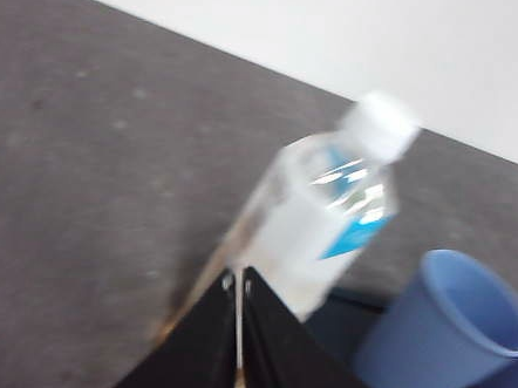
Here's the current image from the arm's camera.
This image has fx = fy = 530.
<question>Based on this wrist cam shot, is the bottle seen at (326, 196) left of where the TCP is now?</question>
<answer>nope</answer>
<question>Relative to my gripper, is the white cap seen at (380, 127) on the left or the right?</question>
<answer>right</answer>
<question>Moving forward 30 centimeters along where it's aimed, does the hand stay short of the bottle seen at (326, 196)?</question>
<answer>nope</answer>
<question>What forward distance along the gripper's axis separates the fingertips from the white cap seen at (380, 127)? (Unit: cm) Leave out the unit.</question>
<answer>11.6</answer>
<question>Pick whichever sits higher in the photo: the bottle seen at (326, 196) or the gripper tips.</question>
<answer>the bottle seen at (326, 196)</answer>
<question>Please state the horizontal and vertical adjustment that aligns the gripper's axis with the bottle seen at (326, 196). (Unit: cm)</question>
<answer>right 3.8 and down 3.0</answer>
